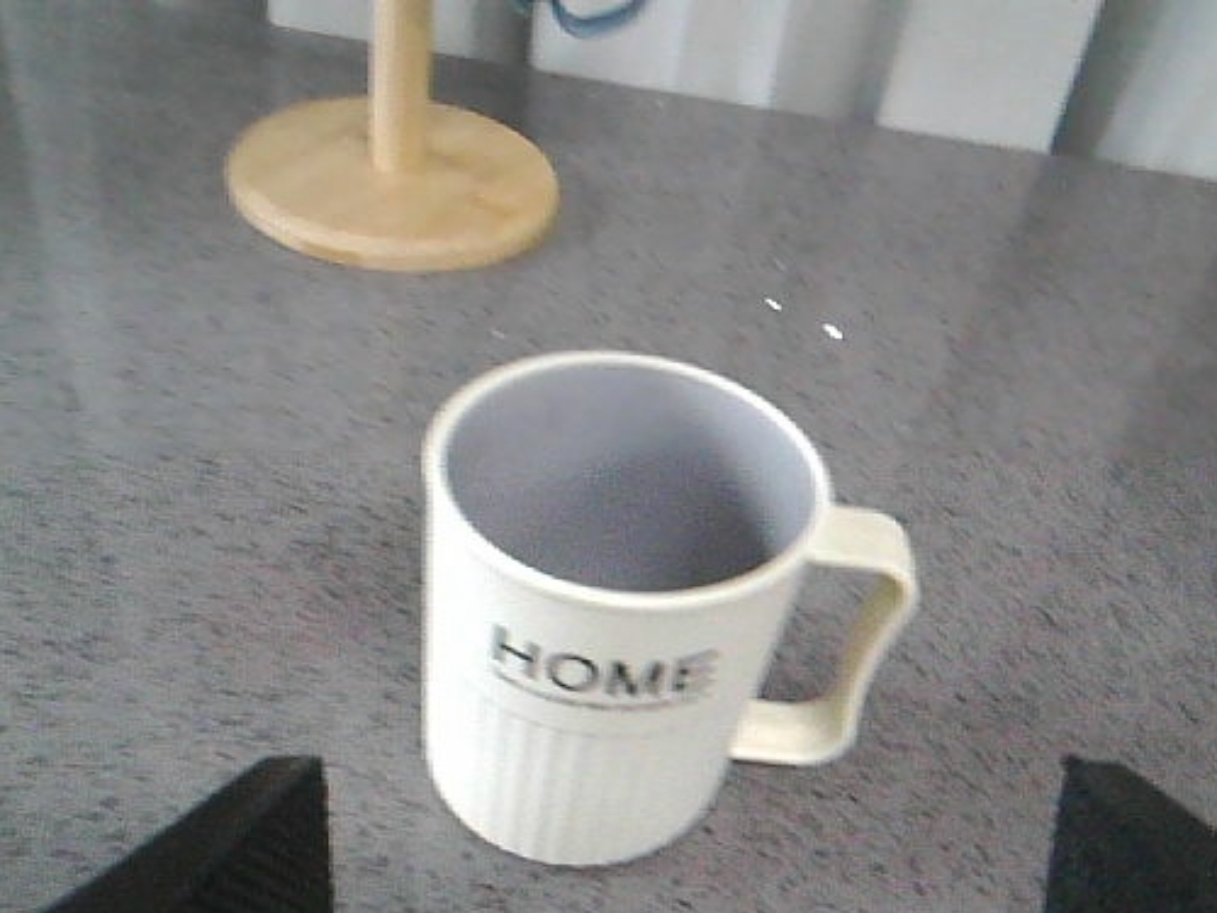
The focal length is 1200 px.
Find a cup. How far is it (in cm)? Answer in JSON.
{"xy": [631, 512], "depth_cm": 30.4}
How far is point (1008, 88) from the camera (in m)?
0.621
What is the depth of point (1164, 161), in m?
0.652
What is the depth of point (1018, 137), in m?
0.638
